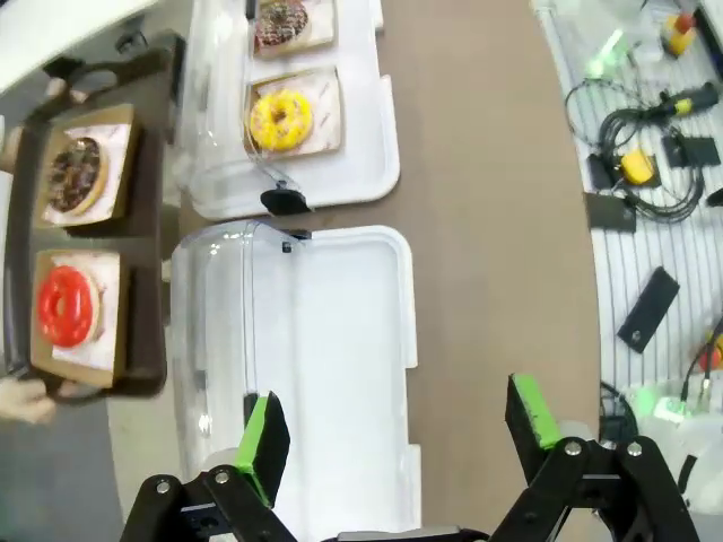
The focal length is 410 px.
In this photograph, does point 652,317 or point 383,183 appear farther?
point 652,317

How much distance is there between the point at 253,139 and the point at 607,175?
587 mm

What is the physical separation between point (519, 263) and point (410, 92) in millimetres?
286

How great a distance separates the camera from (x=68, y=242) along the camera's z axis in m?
0.38

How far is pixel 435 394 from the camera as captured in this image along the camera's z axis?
1.647 ft

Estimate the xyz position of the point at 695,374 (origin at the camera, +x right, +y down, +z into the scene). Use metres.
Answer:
(0.599, 0.175, 0.539)

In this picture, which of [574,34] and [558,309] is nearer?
[558,309]

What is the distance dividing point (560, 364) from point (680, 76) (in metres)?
0.70

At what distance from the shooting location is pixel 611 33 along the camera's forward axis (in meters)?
0.56

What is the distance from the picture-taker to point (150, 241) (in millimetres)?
364

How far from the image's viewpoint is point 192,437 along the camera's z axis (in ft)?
1.70

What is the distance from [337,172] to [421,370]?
0.28 m

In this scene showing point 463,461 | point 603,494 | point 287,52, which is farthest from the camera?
point 287,52

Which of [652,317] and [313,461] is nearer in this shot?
[313,461]

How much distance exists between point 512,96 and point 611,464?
55.8 cm

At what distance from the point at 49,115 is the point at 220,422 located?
0.50 m

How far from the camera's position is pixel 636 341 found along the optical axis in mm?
576

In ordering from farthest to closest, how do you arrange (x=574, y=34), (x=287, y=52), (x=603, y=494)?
1. (x=574, y=34)
2. (x=287, y=52)
3. (x=603, y=494)

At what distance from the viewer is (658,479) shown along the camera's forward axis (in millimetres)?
70

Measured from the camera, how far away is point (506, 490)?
0.47m

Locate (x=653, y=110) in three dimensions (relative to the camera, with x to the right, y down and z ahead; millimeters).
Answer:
(556, -314, 586)

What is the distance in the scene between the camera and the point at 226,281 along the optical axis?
0.56 m

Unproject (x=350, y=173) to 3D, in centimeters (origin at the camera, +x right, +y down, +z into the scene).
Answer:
(-1.2, -13.7, 53.3)
